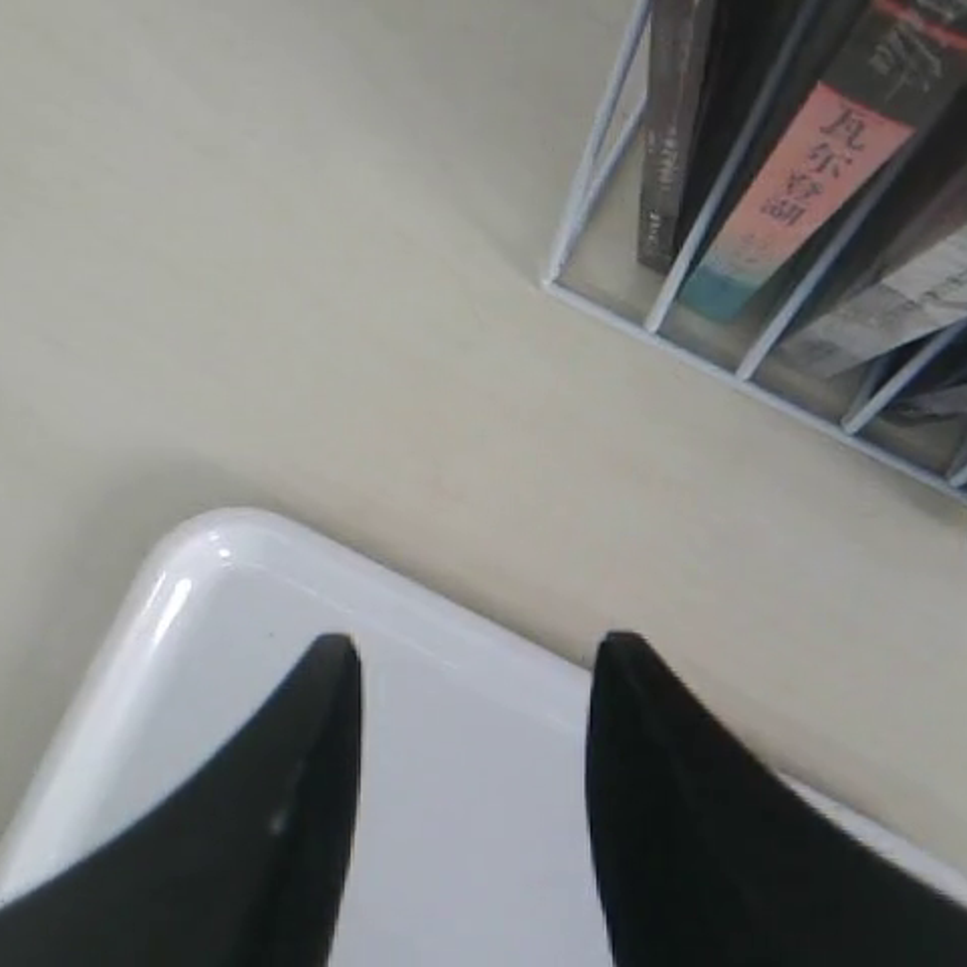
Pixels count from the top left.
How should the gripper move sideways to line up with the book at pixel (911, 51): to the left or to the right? right
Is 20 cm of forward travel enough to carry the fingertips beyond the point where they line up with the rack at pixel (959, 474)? Yes
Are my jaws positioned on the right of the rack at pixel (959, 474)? No
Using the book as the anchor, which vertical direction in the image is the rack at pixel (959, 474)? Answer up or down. down
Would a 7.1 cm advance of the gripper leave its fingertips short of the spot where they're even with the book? No
